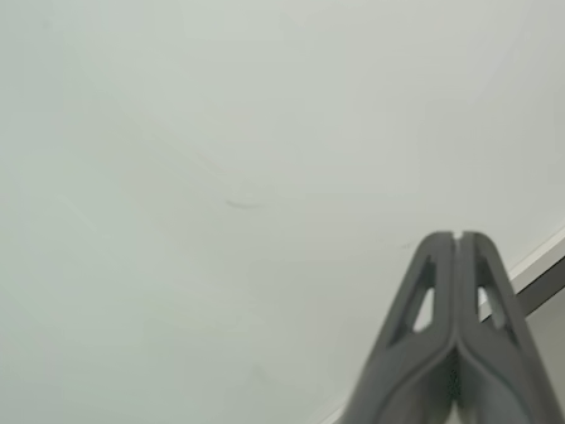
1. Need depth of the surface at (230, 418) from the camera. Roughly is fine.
From the viewpoint of this photo, the surface at (230, 418) is 91 cm away.
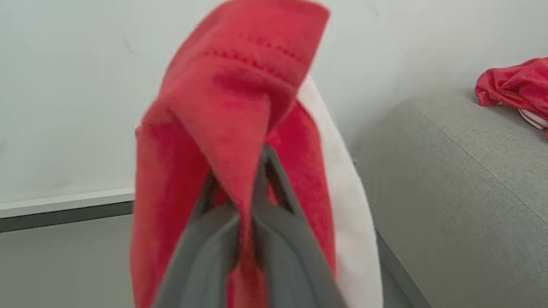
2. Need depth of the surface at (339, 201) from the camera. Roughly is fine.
From the viewpoint of this photo, the surface at (339, 201) is 12 cm away.
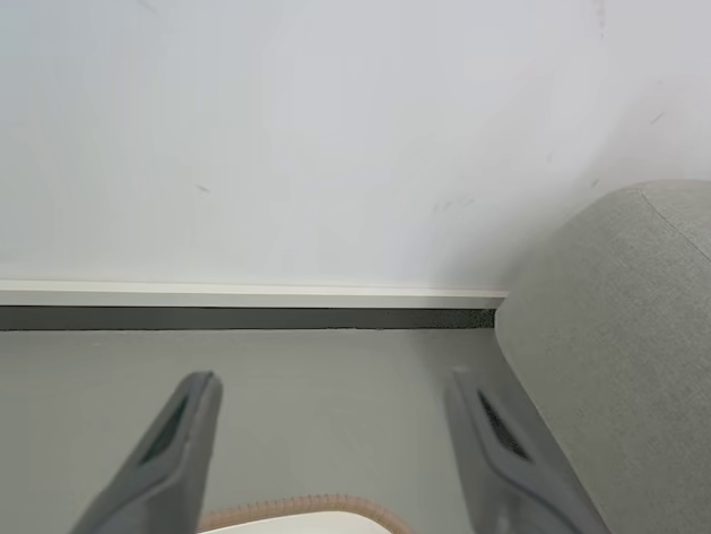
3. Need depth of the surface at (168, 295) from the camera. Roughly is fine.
From the viewpoint of this photo, the surface at (168, 295) is 63 cm away.
